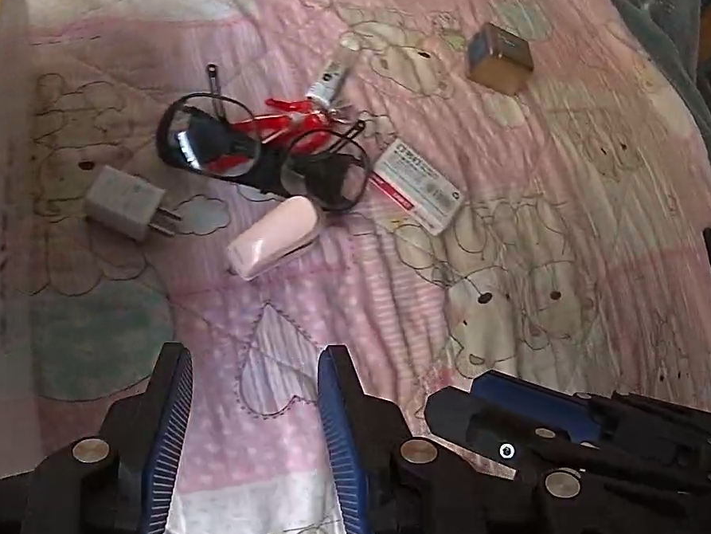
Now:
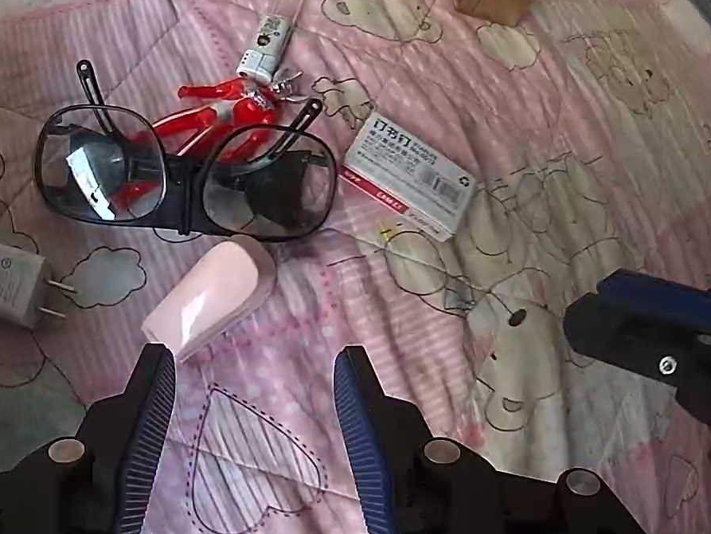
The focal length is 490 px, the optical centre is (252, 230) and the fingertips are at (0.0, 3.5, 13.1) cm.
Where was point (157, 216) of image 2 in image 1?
[247, 178]
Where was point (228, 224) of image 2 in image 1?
[293, 192]
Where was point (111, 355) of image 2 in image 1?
[197, 270]
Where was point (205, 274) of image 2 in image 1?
[271, 223]
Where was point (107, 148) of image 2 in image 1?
[215, 129]
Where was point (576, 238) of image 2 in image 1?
[538, 256]
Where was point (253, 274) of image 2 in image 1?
[306, 225]
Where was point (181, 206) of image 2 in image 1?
[264, 174]
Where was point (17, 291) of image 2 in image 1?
[142, 209]
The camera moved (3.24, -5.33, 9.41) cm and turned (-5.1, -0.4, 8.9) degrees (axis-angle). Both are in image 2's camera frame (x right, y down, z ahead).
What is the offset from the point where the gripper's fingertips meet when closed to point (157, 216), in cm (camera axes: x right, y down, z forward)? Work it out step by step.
Same point in image 1: (247, 178)
Lens distortion: small
Corrected for the turn = (247, 178) rotated by (5.1, 0.4, -8.9) degrees = (239, 135)
Parallax in x = 239 - 157 = 82 px
Pixels from centre = 239 - 252 = -13 px
Depth = (focal length × move right - pixels from centre × move ahead) / parallax = (490 × 3.24 - (-13) × 9.41) / 82 = (1587.6 - (-122.33)) / 82 = 1709.93 / 82 = 20.9 cm
Right of the camera = (x - centre x) × depth / focal length = (157 - 252) × 20.9 / 490 = -4.1 cm
Down from the camera = (y - centre y) × depth / focal length = (216 - 230) × 20.9 / 490 = -0.6 cm
From the fingertips = (right, down, depth) - fingertips = (-4.1, -0.6, 20.9) - (0.0, 3.5, 13.1) = (-4.1, -4.1, 7.8) cm
Would the fingertips close on that exact spot? no
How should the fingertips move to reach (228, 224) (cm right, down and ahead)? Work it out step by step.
Same point in image 1: (293, 192)
Lens distortion: small
Corrected for the turn = (293, 192) rotated by (5.1, 0.4, -8.9) degrees = (287, 142)
Parallax in y = 142 - 224 = -82 px
Pixels from centre = 142 - 230 = -88 px
Depth = (focal length × move down - pixels from centre × move ahead) / parallax = (490 × (-5.33) - (-88) × 9.41) / (-82) = (-2611.7 - (-828.08)) / (-82) = -1783.62 / (-82) = 21.8 cm
Right of the camera = (x - centre x) × depth / focal length = (228 - 252) × 21.8 / 490 = -1.1 cm
Down from the camera = (y - centre y) × depth / focal length = (224 - 230) × 21.8 / 490 = -0.3 cm
From the fingertips = (right, down, depth) - fingertips = (-1.1, -0.3, 21.8) - (0.0, 3.5, 13.1) = (-1.1, -3.8, 8.7) cm
Would the fingertips close on that exact spot? no
